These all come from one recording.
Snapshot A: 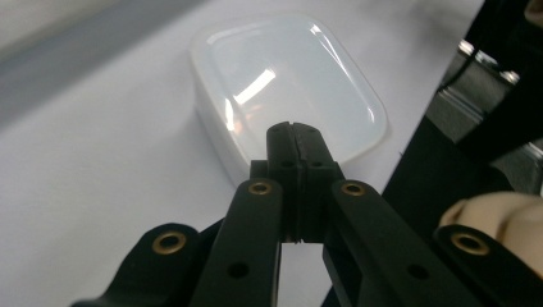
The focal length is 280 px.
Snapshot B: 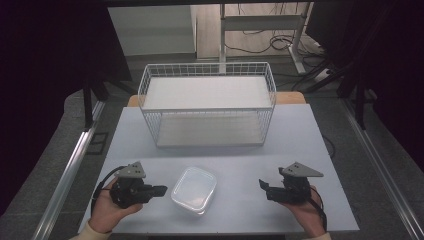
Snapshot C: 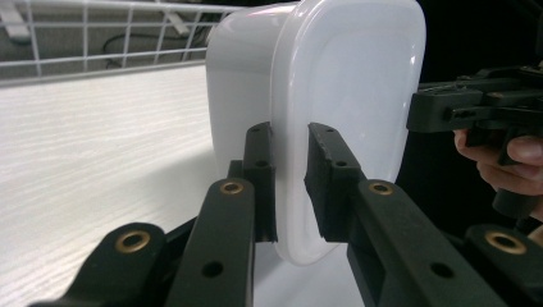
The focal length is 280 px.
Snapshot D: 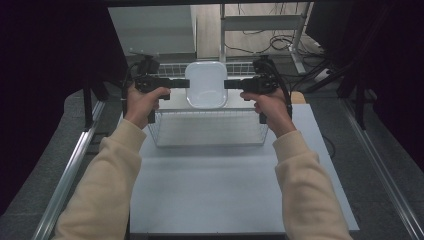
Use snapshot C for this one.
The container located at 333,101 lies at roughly 15.0 centimetres from the camera.
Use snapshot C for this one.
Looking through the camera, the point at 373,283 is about 6.5 centimetres away.
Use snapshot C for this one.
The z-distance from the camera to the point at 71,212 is 30.1 centimetres.
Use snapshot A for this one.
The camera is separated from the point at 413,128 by 27.9 centimetres.
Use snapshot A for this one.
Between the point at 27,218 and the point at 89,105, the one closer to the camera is the point at 27,218.
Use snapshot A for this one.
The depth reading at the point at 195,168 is 20.9 centimetres.
